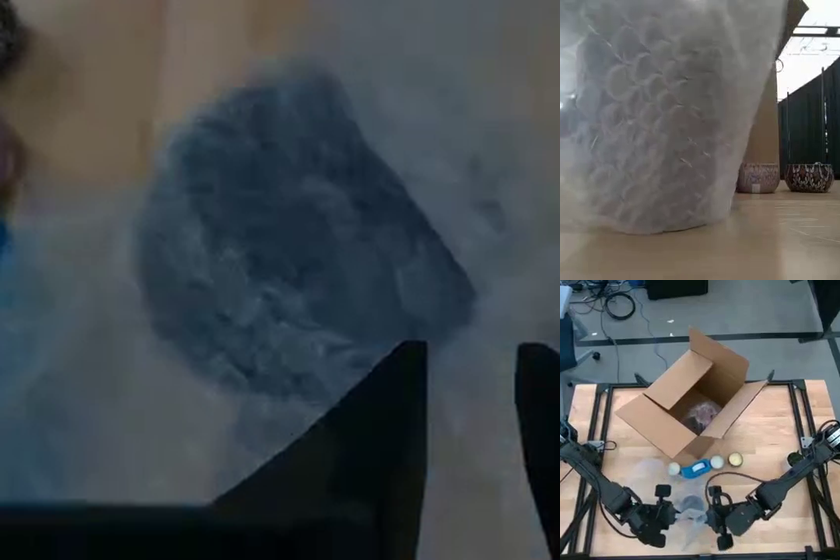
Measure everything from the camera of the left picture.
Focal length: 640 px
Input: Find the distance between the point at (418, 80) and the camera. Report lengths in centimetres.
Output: I'd estimate 26.8 cm.
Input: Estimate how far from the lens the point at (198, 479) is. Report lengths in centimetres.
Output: Estimated at 22.7 cm.
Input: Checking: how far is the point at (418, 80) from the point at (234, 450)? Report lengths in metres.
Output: I get 0.167 m.
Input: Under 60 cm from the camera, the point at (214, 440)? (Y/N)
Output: Y
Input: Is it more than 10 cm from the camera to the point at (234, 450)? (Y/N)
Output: Y
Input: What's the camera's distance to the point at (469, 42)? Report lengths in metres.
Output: I'd estimate 0.271 m.
